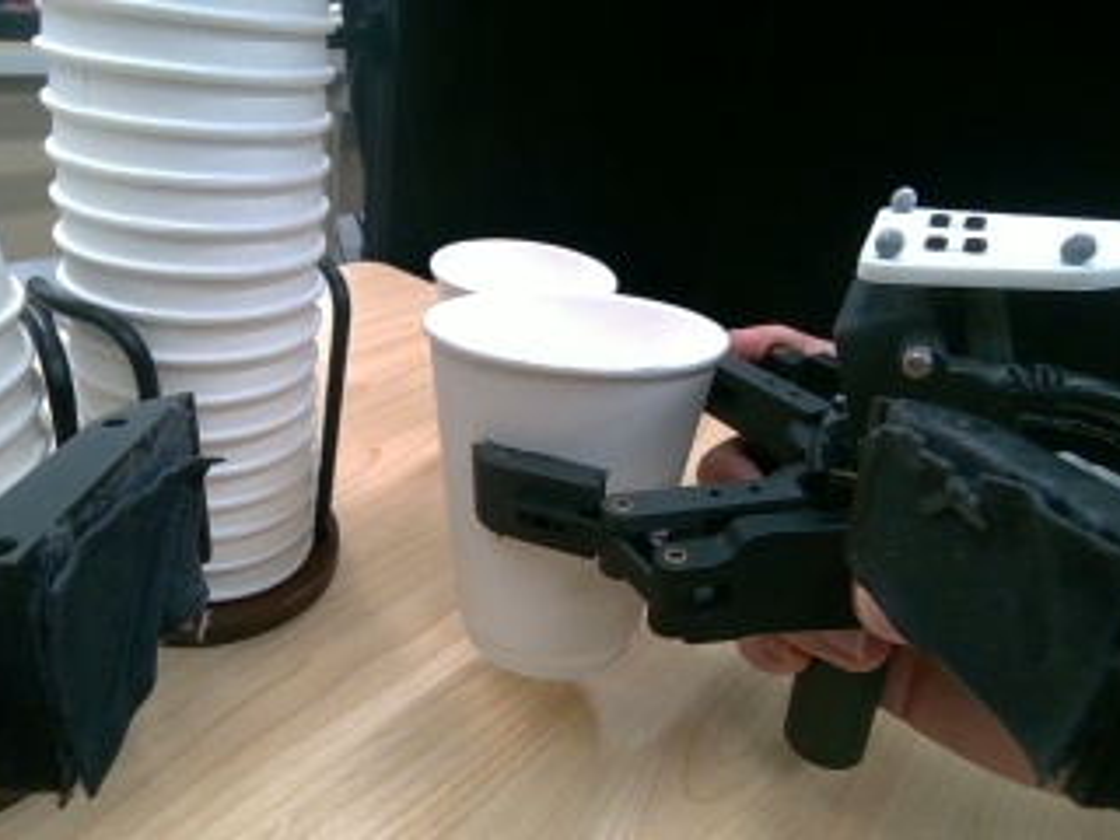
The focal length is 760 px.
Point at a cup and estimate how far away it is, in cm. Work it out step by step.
Location: (474, 264)
Edges: (432, 270), (603, 263)
Apparent size = sqrt((603 - 432)**2 + (270 - 263)**2) = 171 px
Actual size ~ 8.8 cm
Distance from the camera = focal length * actual size / apparent size = 760 * 8.8 / 171 = 39.1 cm
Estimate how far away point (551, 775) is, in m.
0.250
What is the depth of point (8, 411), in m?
0.194
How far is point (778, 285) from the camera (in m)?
1.121
